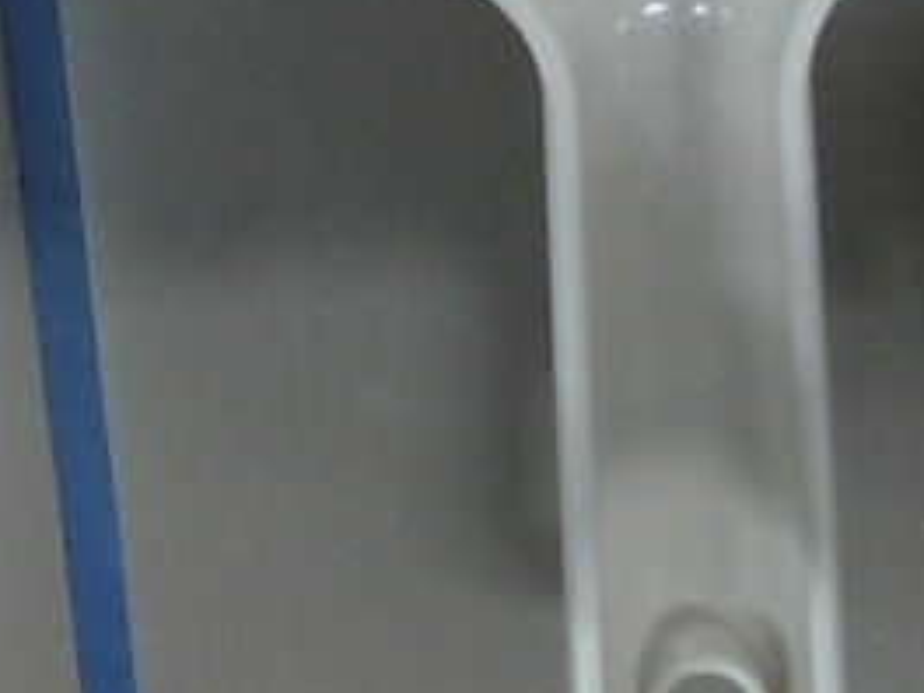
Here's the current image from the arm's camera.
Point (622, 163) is 0.065 m above the work surface.
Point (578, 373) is 0.074 m above the work surface.
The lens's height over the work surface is 0.251 m.
